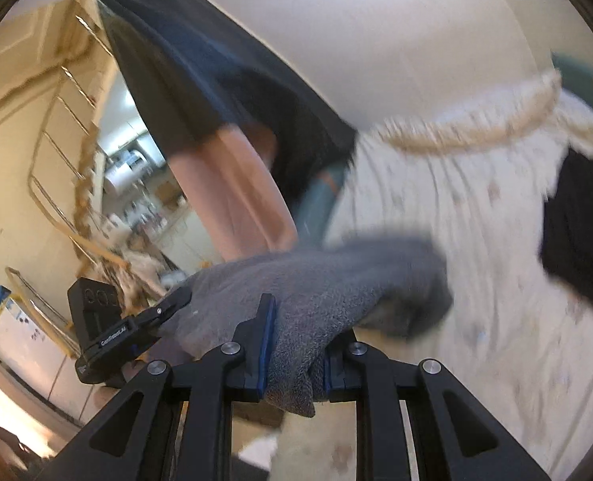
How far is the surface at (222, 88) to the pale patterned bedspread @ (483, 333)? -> 95.5 centimetres
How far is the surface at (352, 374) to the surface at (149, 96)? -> 92.5 centimetres
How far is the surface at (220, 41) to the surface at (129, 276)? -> 135.4 centimetres
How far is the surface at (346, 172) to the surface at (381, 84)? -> 72.2 centimetres
